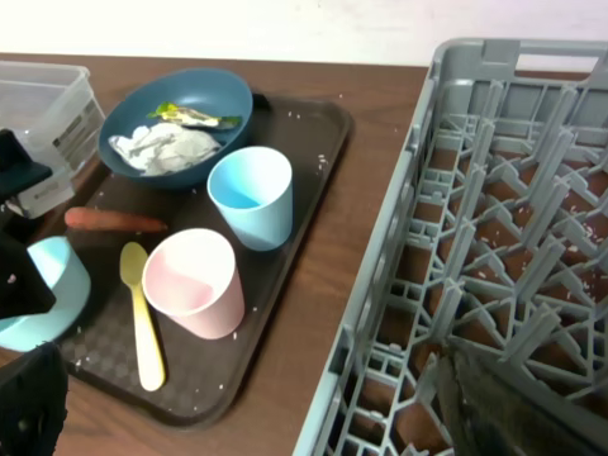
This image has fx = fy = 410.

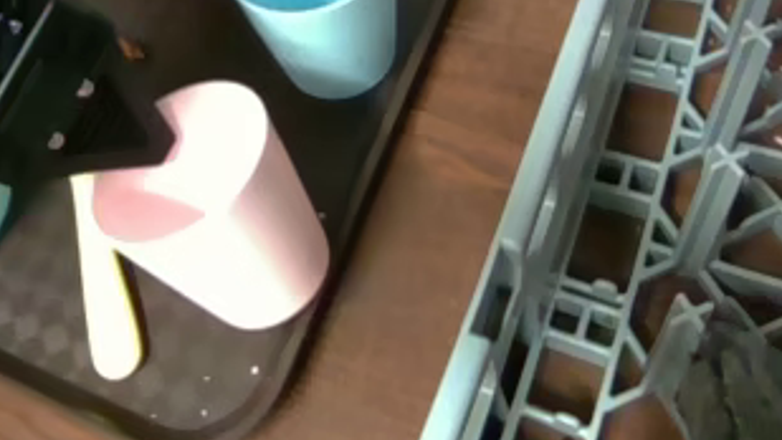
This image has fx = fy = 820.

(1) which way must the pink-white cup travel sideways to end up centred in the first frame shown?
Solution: Right.
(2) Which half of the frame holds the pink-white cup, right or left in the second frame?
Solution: Left.
